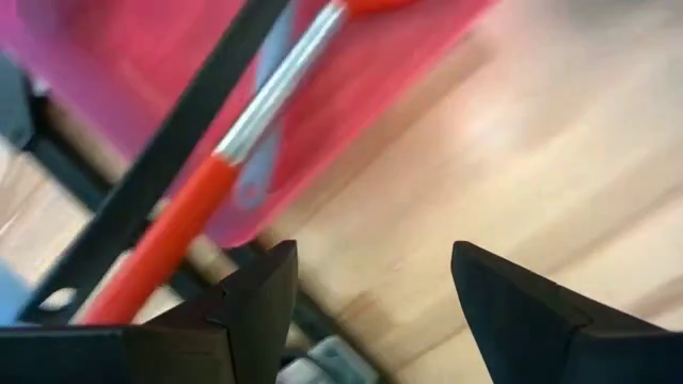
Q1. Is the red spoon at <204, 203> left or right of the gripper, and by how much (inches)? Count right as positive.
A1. -3

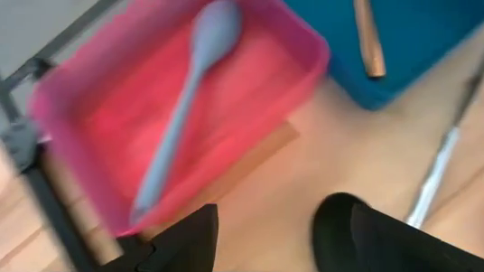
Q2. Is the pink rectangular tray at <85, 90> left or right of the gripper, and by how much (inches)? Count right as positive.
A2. -8

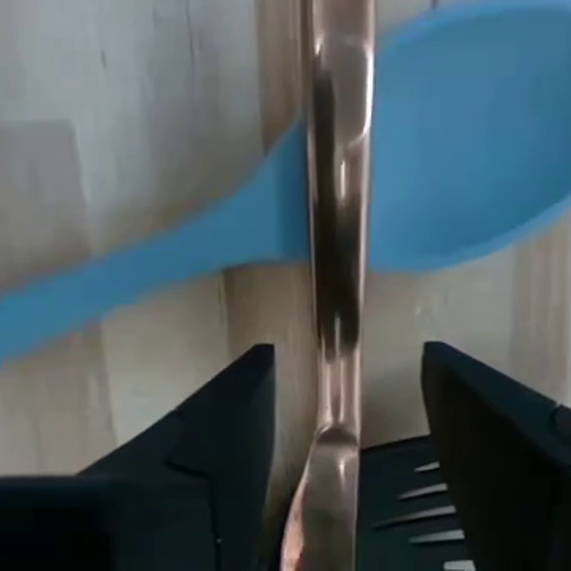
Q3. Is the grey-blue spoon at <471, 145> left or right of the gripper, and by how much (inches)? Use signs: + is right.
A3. 1

